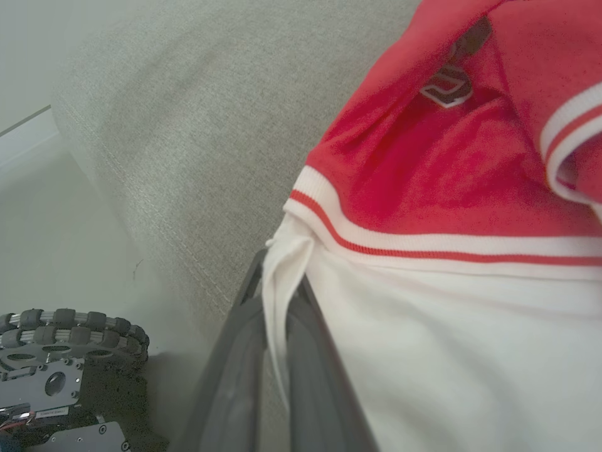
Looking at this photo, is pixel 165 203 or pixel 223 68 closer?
pixel 165 203

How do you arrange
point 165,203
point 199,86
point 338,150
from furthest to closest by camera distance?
point 199,86
point 165,203
point 338,150

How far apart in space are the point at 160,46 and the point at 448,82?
0.255 m

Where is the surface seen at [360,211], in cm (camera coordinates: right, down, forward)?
(2.6, -0.6, 13.2)

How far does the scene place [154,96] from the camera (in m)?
0.234

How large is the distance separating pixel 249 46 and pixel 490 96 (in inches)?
6.39

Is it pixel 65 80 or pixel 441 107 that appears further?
pixel 65 80

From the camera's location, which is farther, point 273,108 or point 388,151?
point 273,108

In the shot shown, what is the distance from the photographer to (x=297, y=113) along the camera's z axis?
6.77 inches

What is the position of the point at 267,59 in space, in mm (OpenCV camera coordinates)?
(-22, -109, 207)

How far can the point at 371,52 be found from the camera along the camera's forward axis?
17.8cm

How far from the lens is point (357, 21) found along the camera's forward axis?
0.199 metres

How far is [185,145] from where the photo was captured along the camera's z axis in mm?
193

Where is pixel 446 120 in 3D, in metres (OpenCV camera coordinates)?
(0.069, -0.050, 0.150)

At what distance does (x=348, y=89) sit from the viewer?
0.552 ft

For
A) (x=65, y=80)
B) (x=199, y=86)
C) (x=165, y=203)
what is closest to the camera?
(x=165, y=203)

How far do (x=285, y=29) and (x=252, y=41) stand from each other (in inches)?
0.98

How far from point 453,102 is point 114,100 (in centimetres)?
25.3

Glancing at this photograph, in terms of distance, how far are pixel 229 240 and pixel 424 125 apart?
0.359 ft

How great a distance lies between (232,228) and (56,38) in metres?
1.040

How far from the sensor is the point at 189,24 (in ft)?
0.934

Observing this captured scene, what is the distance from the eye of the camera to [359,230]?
0.129 metres

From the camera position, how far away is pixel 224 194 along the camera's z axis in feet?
0.549
